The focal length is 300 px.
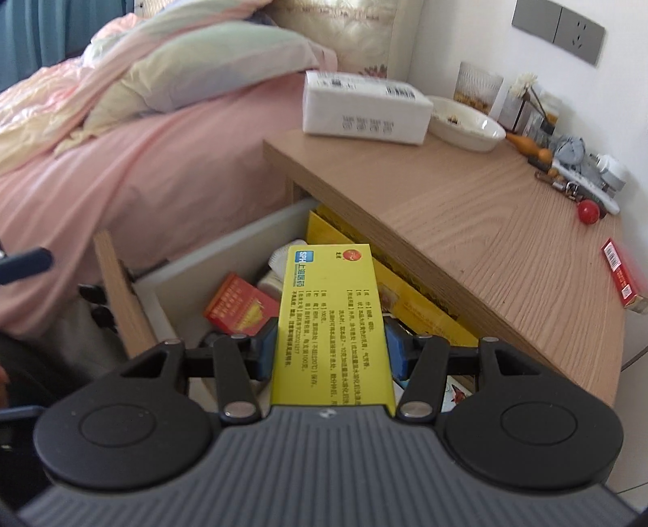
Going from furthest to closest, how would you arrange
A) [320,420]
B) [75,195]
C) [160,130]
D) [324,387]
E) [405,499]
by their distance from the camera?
[160,130]
[75,195]
[324,387]
[320,420]
[405,499]

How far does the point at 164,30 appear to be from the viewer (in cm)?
35.9

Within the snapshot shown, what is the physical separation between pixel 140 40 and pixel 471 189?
553 millimetres

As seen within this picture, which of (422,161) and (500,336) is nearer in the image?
(500,336)

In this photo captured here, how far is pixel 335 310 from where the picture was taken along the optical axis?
5.25 inches

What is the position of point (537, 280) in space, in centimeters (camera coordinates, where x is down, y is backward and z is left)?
(2.3, -19.7, -16.6)

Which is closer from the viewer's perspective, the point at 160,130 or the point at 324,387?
the point at 324,387

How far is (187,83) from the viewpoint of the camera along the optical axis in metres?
0.354

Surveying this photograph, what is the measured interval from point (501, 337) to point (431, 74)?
57.3cm

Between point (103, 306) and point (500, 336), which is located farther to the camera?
point (103, 306)

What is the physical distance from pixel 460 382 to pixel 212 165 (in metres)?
0.379

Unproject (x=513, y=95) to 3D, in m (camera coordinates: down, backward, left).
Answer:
(-0.255, -0.377, -0.303)

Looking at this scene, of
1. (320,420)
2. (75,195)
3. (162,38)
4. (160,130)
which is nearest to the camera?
(320,420)

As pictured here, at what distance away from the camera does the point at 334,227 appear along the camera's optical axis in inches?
11.67

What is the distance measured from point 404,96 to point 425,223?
0.151m

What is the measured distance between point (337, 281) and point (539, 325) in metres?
0.148

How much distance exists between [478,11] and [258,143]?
0.494 metres

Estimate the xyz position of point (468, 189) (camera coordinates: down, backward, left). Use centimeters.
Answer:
(-6.1, -27.2, -13.9)

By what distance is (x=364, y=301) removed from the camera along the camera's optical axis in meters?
0.137

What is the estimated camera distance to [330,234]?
0.980 feet

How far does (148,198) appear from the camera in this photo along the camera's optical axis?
0.312m

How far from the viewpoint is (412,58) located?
0.544 meters

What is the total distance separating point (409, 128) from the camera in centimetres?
30.1
